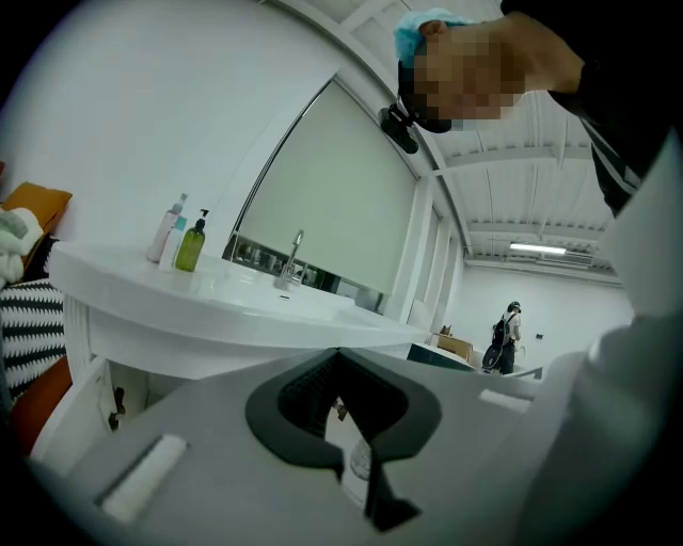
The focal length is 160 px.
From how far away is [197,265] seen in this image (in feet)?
1.465

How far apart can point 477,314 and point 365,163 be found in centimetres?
454.5

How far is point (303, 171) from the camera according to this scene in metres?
0.891

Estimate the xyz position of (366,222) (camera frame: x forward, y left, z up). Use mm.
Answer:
(1300, -245, 405)

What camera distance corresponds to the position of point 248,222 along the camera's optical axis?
74.3cm

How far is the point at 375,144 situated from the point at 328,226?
3.383 feet

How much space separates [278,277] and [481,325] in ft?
16.201

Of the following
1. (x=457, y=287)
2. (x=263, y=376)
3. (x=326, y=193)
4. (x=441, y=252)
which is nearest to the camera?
(x=263, y=376)

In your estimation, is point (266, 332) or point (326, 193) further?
point (326, 193)

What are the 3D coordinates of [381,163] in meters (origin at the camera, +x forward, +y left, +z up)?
(1.369, -0.431, 1.044)

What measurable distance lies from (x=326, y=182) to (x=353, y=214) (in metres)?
0.324

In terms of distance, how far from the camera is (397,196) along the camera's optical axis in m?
1.595

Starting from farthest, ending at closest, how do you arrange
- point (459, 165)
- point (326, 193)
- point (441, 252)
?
point (441, 252) → point (459, 165) → point (326, 193)

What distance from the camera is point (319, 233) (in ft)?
3.343

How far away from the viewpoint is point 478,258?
360.3 cm

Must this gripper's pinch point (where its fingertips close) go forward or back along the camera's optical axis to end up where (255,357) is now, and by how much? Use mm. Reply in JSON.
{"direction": "forward", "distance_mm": 120}

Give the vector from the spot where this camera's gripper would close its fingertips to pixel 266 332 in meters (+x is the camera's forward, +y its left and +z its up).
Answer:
(0.092, 0.105, -0.031)

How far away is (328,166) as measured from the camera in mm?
997

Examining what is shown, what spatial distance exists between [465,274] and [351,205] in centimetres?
441.3

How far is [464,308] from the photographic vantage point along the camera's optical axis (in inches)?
141.82

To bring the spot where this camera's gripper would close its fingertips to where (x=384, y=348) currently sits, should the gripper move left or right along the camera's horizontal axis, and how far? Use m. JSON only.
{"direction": "right", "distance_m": 0.149}

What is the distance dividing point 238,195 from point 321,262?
634 millimetres

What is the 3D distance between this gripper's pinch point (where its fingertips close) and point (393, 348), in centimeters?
51.8

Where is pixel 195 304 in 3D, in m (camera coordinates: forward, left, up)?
(0.144, 0.158, -0.038)

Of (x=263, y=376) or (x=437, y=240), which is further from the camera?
(x=437, y=240)

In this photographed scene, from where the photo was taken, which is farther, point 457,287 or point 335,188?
point 457,287

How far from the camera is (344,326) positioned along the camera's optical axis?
300mm
